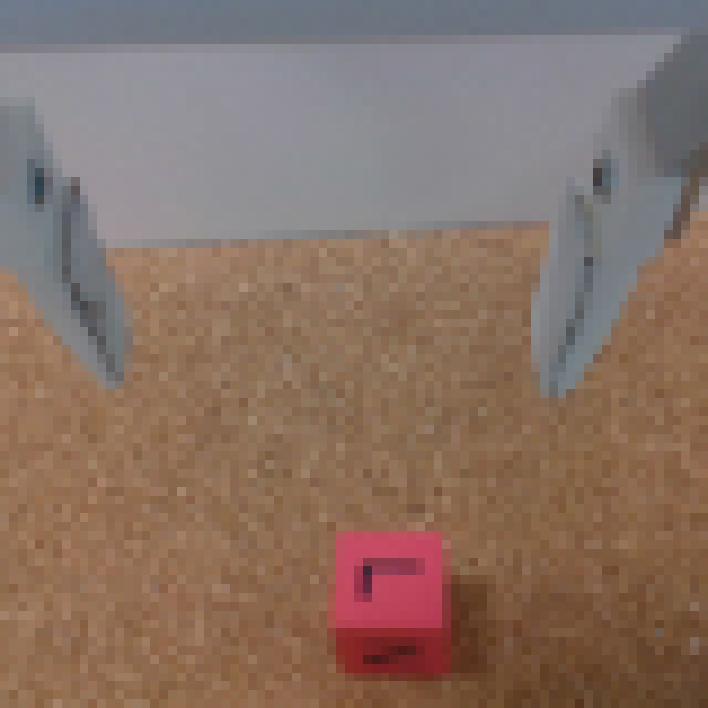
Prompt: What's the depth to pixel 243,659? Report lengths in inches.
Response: Roughly 12.5 in.

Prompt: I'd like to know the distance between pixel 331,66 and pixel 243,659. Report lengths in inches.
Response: Looks like 10.1 in.

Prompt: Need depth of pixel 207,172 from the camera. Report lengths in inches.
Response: 17.6 in or so.

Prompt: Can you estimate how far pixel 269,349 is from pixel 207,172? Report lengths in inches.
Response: Around 3.8 in.

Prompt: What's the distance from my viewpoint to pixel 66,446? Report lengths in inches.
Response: Looks like 15.2 in.

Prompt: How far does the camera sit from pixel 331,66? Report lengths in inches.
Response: Its depth is about 16.5 in.

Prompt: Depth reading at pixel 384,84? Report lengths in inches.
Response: Close to 16.6 in.

